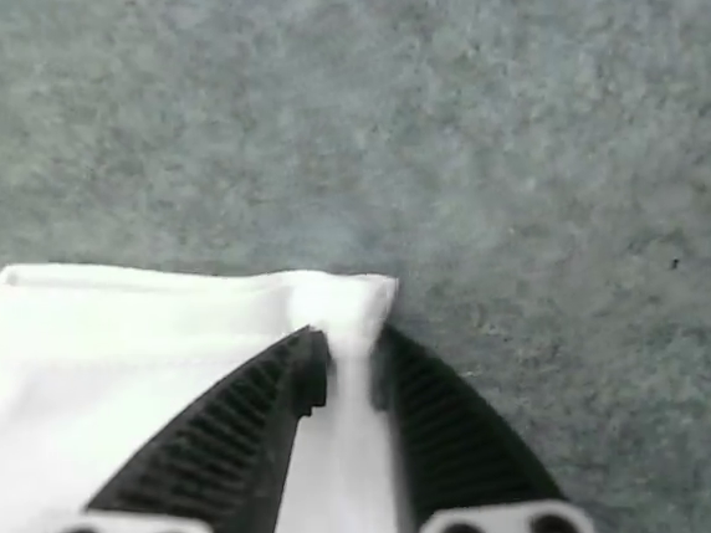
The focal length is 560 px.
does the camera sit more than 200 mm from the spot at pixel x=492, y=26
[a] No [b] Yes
a
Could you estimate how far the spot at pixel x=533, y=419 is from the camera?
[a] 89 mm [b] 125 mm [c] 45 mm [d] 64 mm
b
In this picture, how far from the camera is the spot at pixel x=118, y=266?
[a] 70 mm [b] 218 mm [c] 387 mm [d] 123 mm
d
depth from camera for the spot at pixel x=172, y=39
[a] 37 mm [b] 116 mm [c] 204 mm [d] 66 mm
b
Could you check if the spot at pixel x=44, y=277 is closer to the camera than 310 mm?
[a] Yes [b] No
a
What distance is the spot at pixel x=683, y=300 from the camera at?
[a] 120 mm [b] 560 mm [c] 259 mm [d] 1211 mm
a
